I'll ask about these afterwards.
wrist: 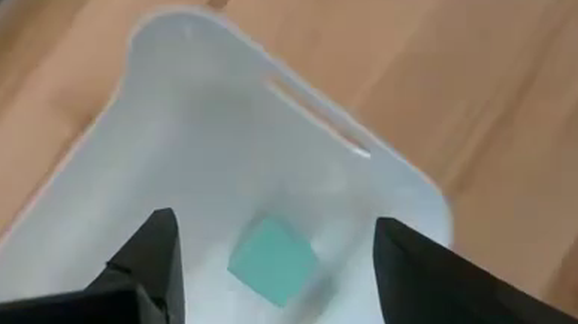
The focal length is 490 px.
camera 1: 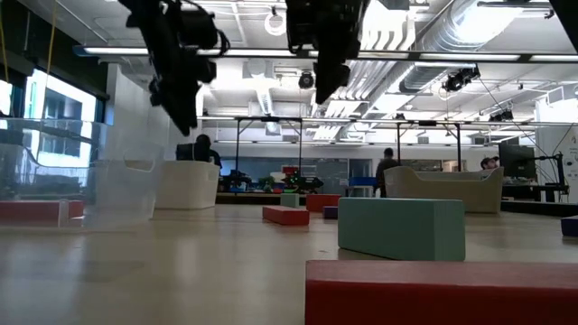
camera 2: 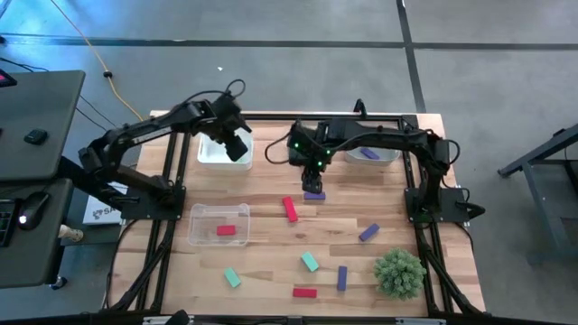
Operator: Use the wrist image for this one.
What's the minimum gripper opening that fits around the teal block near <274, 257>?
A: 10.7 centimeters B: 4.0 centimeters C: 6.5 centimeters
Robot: B
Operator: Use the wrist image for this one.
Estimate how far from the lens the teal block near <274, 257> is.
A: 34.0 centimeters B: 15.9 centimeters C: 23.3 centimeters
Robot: C
